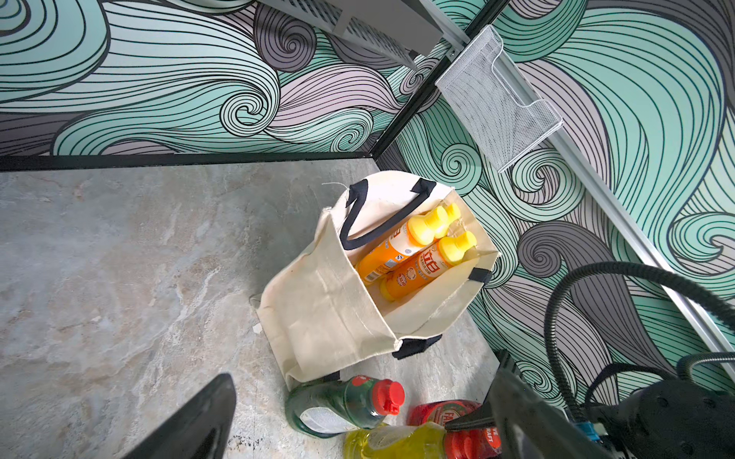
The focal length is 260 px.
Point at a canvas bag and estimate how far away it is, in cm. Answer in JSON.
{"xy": [327, 329], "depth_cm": 29.7}
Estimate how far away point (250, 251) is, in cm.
46.4
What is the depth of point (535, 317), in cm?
72.1
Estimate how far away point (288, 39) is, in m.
0.443
